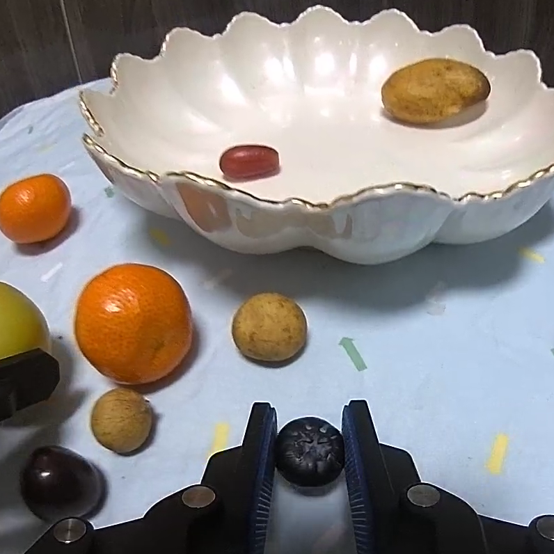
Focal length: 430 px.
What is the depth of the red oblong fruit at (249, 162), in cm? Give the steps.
True size: about 3.3 cm
Endpoints: (219, 166), (278, 159)
Size in the image = sqrt((278 - 219)^2 + (166 - 159)^2) = 59 px
Depth = focal length * true size / size in the image = 430 * 3.3 / 59 = 24.1 cm
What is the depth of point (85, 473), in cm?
11.7
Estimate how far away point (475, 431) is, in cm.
13.9
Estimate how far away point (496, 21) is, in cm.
36.9
